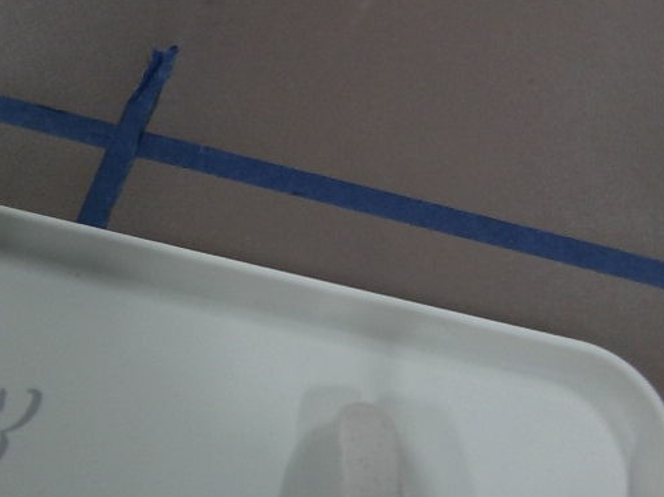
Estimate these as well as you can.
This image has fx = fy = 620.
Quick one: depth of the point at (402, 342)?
18.9 cm.
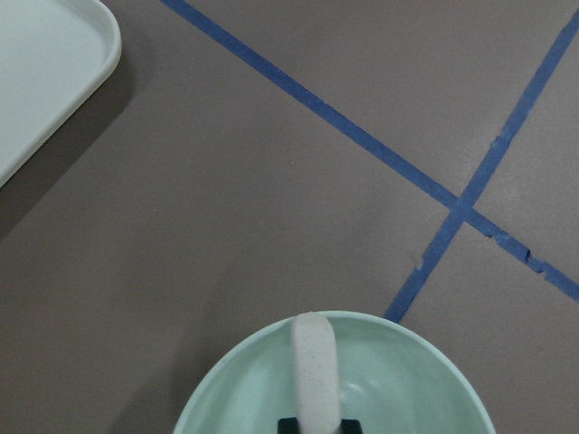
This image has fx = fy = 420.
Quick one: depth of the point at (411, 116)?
26.4 cm.
